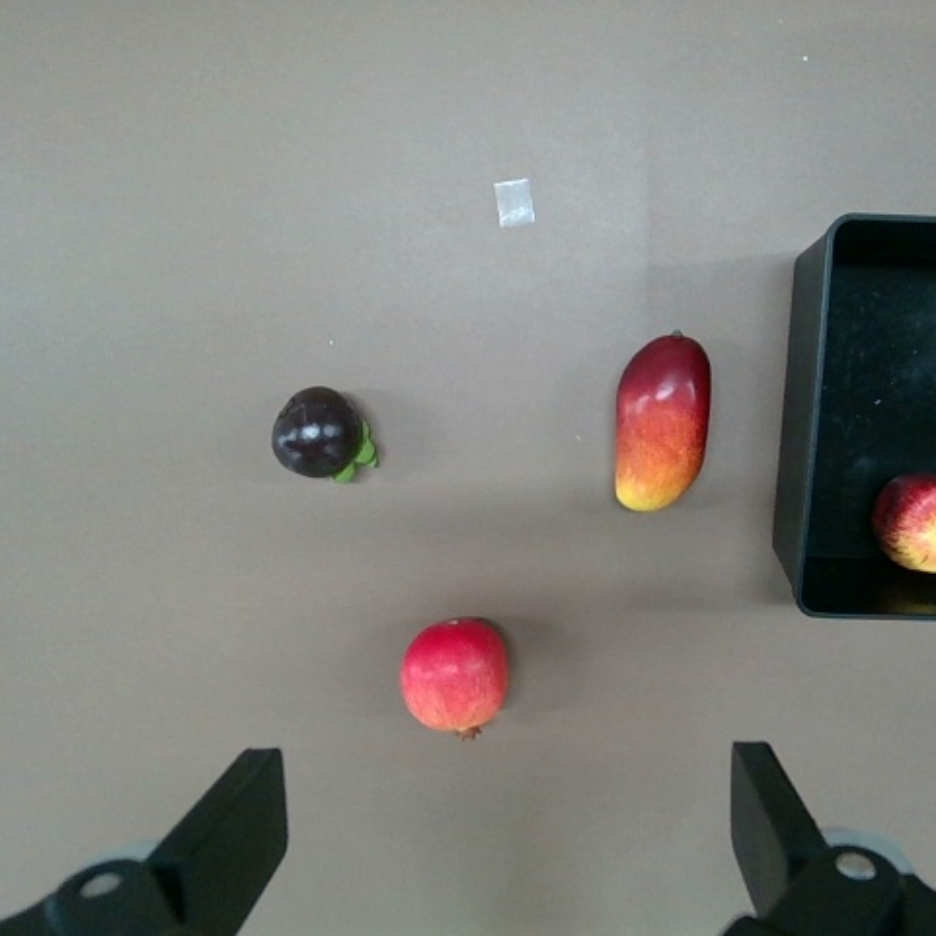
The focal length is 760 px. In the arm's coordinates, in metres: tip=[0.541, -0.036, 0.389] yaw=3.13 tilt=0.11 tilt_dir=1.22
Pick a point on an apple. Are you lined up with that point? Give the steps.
Apple: pixel (933, 521)
Going straight down, the gripper lands at: (565, 457)
Gap right in the image: about 0.241 m
Gap up in the image: about -0.035 m
Image right, in the arm's axes = (cos(yaw), sin(yaw)) = (cos(3.13), sin(3.13)) = (-1.000, 0.012)
Image up, in the arm's axes = (-sin(yaw), cos(yaw)) = (-0.012, -1.000)
Move = gap right * image right + gap up * image up = 0.241 * (-1.000, 0.012) + (-0.035) * (-0.012, -1.000) = (-0.241, 0.038) m
Target = tip + move = (0.541, -0.036) + (-0.241, 0.038) = (0.300, 0.002) m
Length of the move = sqrt((-0.241)^2 + 0.038^2) = 0.244 m
Lined up (within 0.02 m)? 0.244 >= 0.02, so no
